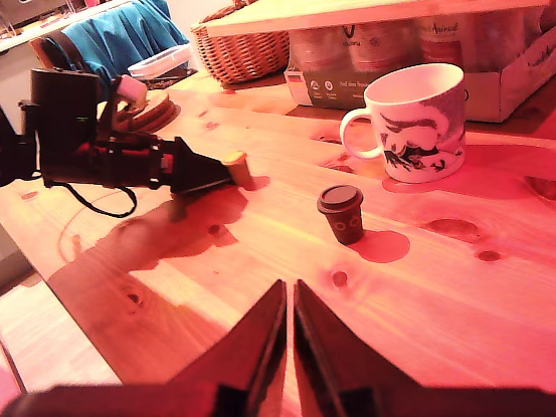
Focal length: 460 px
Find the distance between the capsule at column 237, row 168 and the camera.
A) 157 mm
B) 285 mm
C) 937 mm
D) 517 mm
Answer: D)
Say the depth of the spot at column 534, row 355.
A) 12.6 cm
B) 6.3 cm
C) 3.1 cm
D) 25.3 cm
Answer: D)
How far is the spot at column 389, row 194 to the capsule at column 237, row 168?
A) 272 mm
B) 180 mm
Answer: B)
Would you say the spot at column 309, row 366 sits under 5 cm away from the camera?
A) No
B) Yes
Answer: A)
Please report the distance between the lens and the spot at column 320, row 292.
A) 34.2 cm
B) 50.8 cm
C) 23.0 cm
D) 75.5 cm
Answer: A)
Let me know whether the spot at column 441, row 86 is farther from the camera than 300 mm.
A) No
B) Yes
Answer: B)
